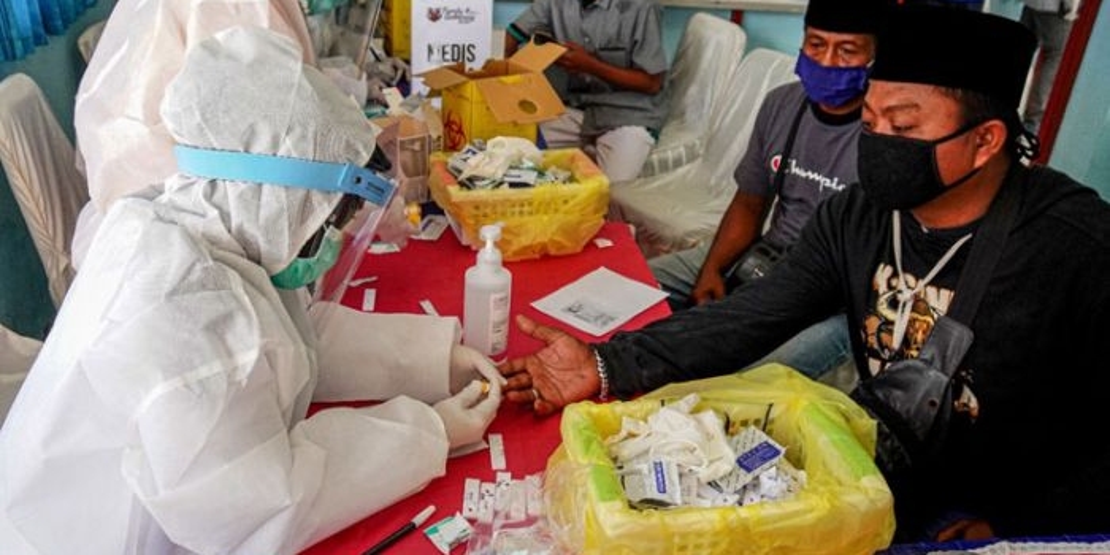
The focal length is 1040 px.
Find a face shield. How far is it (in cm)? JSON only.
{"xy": [338, 225], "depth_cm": 117.8}
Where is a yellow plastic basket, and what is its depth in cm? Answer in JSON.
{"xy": [528, 208], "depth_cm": 165.2}
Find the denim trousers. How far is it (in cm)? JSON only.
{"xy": [793, 351], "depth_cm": 181.6}
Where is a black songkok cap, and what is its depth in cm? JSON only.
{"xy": [955, 51], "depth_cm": 130.3}
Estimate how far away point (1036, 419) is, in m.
1.383
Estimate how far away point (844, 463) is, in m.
1.071
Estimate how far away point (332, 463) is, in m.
1.093
